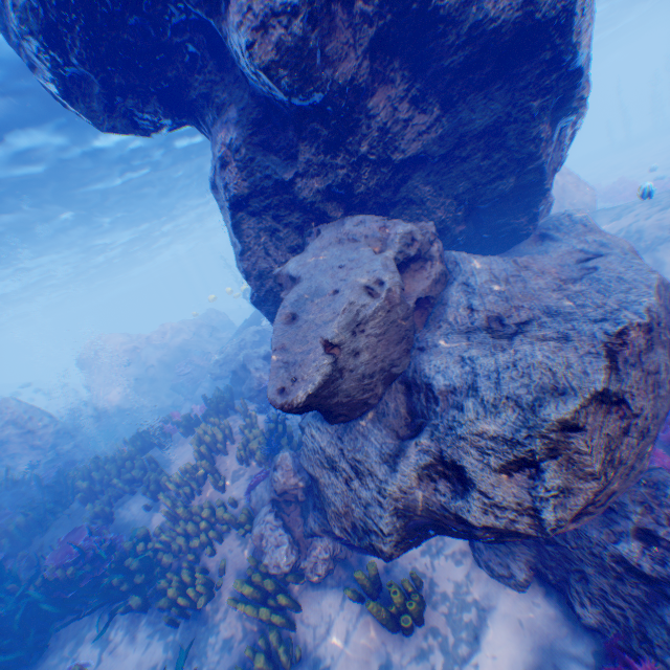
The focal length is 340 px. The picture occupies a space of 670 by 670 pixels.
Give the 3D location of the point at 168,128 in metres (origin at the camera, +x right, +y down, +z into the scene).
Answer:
(-2.83, -3.51, 5.68)

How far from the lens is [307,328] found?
4301 mm

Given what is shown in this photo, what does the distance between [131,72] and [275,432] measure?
7.54 m

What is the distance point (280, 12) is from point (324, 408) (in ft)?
14.8

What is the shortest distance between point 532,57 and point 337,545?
25.7 feet

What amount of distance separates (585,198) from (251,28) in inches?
622

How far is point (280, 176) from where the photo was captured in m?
5.30

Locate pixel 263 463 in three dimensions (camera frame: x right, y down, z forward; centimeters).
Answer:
(-177, 317, 827)

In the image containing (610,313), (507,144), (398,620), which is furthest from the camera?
(507,144)

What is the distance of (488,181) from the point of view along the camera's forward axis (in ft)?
19.6

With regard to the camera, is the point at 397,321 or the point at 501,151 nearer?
the point at 397,321

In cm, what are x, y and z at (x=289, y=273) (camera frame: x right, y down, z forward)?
(-69, -93, 511)

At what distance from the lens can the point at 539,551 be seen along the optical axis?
4.49m

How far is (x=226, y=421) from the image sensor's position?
938 cm

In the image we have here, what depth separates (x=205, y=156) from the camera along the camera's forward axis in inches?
830

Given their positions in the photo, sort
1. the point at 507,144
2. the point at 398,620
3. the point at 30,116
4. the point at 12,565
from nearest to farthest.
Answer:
1. the point at 398,620
2. the point at 507,144
3. the point at 12,565
4. the point at 30,116

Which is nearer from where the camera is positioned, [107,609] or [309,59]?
[309,59]

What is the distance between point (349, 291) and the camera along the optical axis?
4.54 m

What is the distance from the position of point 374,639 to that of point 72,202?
78.9ft

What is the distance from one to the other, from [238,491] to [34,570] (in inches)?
198

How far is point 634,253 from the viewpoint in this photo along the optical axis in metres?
6.05

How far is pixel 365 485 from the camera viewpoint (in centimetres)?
410

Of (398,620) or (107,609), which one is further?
(107,609)
